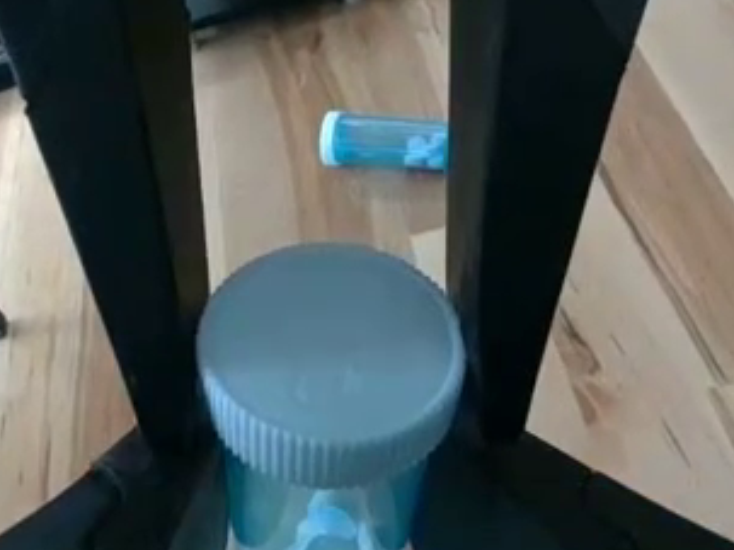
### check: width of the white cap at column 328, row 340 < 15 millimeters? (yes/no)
No.

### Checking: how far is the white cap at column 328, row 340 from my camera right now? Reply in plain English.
Close to 81 millimeters.

